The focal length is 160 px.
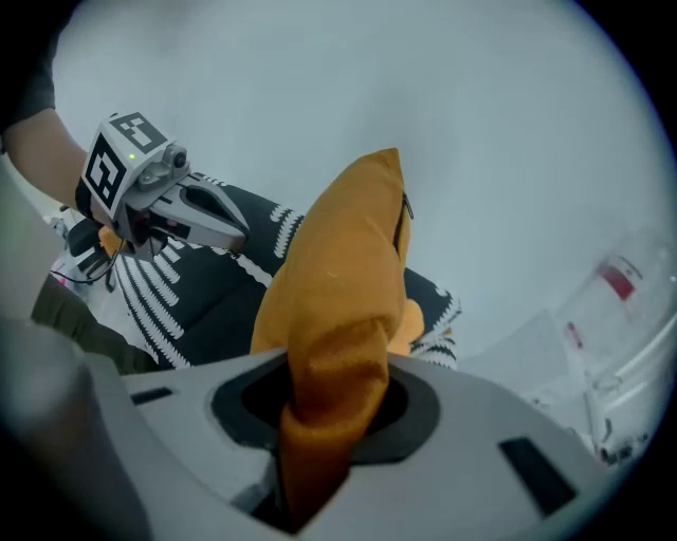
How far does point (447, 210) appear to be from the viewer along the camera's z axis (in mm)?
366

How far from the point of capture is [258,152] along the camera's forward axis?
523 mm

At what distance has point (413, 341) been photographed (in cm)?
52.4

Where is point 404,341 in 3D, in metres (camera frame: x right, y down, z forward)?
(0.245, 0.230, 0.471)

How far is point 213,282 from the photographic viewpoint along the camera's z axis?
0.568 m

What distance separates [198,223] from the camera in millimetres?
127

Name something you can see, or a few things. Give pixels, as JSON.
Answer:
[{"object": "pillow", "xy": [344, 265]}]

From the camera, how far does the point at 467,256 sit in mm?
399

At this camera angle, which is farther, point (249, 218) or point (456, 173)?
point (249, 218)

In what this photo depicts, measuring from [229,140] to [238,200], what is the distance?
0.315 metres

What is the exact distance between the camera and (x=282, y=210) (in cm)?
58.0

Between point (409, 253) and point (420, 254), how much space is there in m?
0.034

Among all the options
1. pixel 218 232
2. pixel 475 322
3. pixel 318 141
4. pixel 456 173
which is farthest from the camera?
pixel 475 322

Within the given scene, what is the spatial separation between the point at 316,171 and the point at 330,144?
0.098 m

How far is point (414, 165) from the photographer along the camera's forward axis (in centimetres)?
34.7

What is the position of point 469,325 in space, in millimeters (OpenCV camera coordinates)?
(566, 221, 511)

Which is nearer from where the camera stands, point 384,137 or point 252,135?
point 384,137

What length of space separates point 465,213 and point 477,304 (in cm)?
34.0
